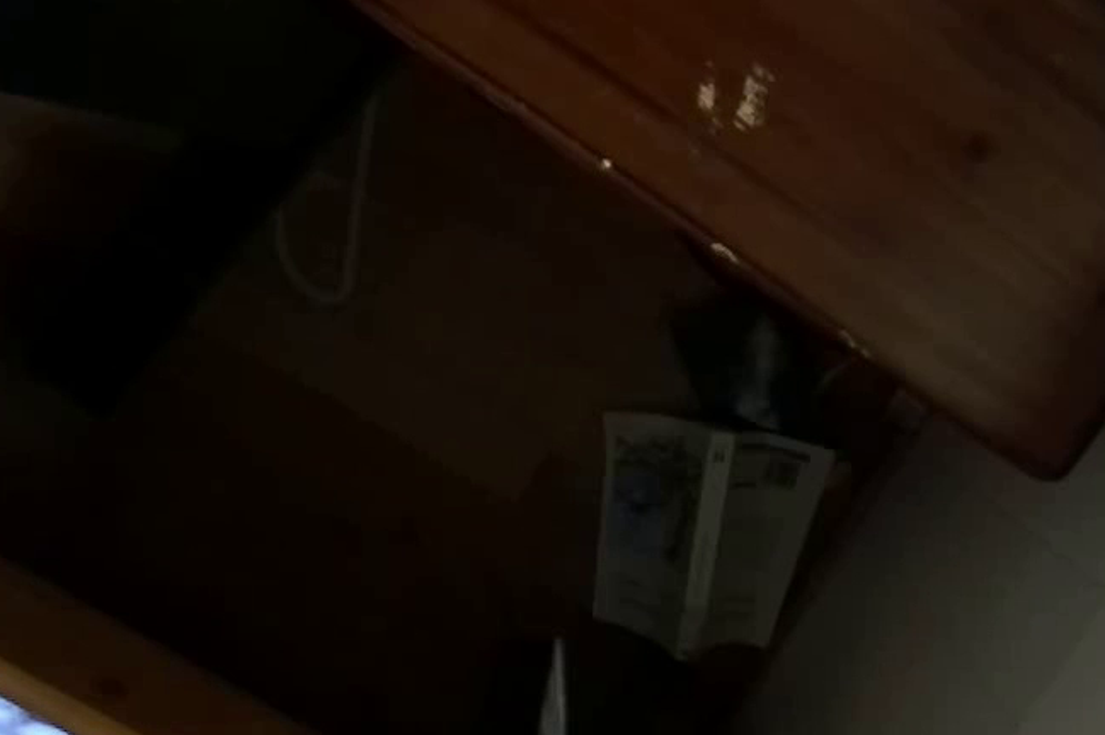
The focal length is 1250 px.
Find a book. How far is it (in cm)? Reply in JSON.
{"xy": [709, 494], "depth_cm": 109.4}
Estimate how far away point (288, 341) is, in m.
1.043
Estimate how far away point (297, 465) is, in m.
1.070
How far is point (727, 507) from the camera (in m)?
1.116
